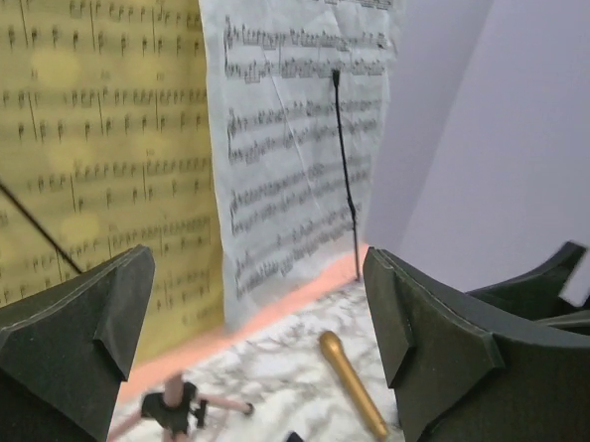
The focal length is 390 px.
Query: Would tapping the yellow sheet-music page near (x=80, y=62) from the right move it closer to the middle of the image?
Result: no
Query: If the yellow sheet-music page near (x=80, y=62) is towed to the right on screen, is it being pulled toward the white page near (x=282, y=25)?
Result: yes
